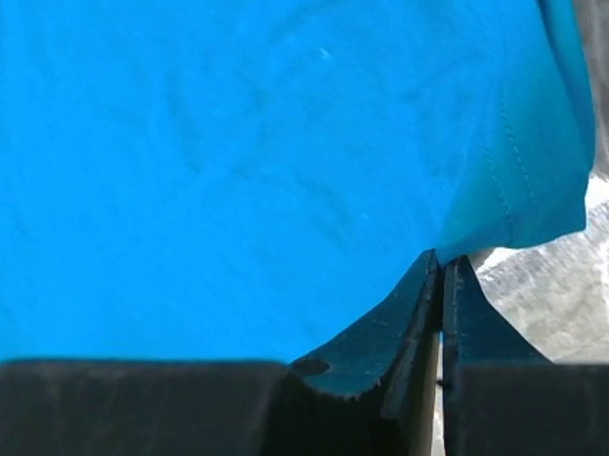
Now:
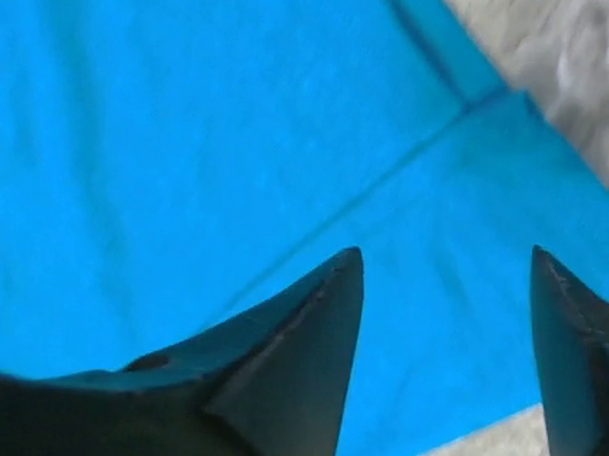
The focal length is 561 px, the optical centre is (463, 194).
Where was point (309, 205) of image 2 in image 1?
out of view
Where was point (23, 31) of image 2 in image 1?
out of view
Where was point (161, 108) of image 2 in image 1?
out of view
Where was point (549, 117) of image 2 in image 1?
out of view
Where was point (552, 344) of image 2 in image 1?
on the gripper
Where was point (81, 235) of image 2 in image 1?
out of view
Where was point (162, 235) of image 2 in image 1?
out of view
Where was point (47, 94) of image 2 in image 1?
out of view
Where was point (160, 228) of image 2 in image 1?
out of view
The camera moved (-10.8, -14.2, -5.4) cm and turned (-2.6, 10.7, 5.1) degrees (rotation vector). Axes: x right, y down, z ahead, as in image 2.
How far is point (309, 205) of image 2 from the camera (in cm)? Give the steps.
Match in image 1: out of view, so can't triangulate
Depth by eye ≈ 20.2 cm
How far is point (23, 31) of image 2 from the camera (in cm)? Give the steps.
Match in image 1: out of view, so can't triangulate
Depth by eye ≈ 18.8 cm
